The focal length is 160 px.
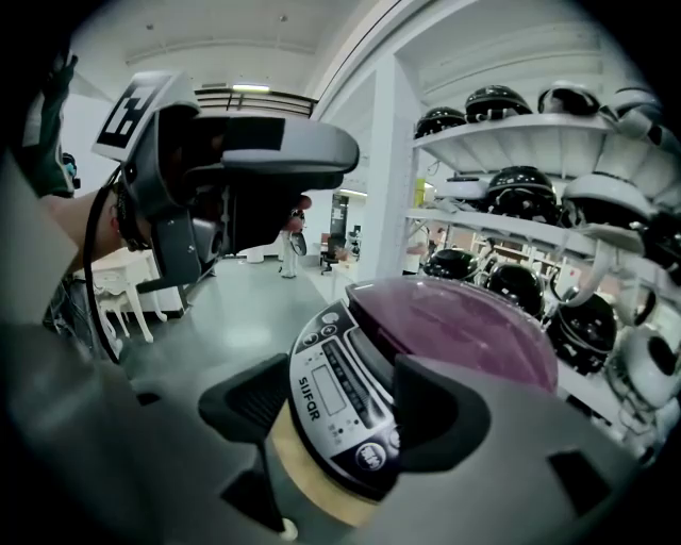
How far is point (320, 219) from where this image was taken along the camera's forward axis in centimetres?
443.1

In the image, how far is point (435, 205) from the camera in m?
0.694

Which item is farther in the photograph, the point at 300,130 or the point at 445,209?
the point at 445,209

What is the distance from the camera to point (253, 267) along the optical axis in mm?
3372

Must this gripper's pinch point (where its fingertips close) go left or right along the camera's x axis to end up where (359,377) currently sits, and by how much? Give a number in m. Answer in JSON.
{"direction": "right", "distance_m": 0.020}

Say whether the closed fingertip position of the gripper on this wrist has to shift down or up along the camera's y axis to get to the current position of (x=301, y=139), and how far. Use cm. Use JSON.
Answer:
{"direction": "up", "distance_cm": 12.2}

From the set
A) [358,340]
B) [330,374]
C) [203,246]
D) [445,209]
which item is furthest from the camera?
[445,209]

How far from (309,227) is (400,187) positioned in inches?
151.11

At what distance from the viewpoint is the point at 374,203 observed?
960mm

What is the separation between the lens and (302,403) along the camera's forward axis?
0.094m

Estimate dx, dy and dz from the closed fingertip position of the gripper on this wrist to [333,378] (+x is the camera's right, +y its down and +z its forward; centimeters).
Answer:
(0.1, 2.5, 0.2)

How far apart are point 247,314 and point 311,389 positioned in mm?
1938

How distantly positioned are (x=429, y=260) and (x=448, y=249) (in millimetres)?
156

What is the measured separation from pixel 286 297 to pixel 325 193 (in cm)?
330.5

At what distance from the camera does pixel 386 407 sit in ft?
0.272

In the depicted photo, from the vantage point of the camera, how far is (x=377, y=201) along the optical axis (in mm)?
926

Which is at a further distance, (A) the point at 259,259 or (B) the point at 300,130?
(A) the point at 259,259

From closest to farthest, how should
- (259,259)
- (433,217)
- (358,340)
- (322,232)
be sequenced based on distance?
(358,340) → (433,217) → (259,259) → (322,232)

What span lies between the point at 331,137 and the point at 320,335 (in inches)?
6.26

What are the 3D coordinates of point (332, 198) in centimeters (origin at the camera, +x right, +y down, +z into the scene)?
(-25.0, -218.7, 434.5)

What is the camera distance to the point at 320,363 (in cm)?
12.3

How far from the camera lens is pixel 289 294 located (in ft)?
7.652

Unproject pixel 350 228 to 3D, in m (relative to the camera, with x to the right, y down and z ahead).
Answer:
(0.323, -1.602, 5.409)

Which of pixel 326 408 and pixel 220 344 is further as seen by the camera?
pixel 220 344

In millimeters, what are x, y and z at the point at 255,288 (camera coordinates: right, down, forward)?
(-1349, 227, 2359)

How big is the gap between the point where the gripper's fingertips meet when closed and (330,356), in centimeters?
2.7

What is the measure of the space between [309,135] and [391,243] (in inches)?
37.49
